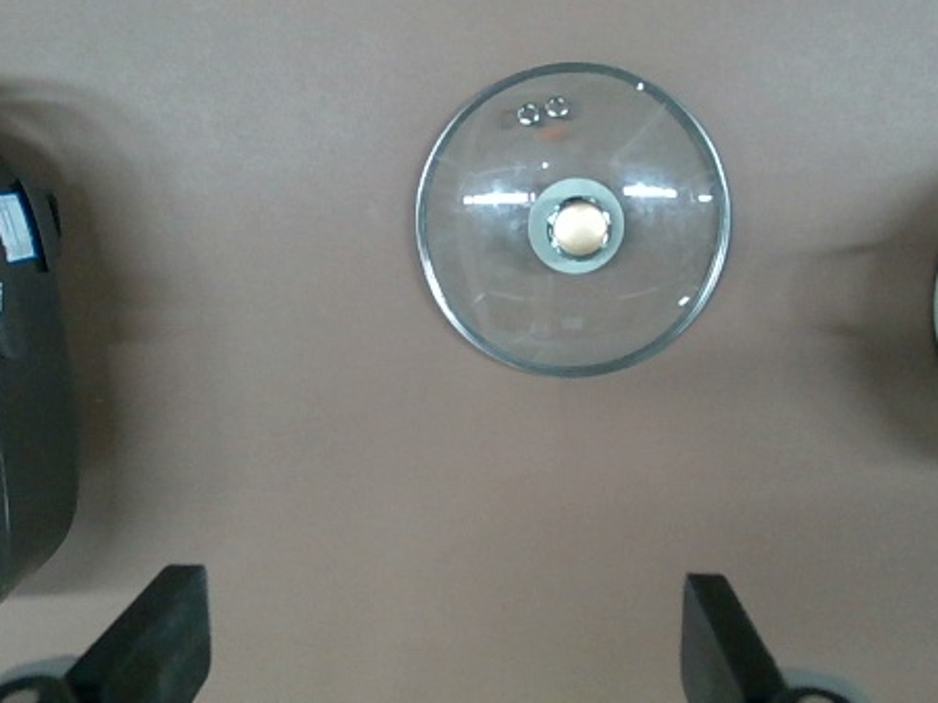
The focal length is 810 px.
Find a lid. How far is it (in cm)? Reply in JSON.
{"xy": [570, 194], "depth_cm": 59.0}
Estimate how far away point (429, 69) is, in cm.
60.3
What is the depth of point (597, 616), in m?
0.685
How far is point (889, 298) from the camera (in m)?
0.642
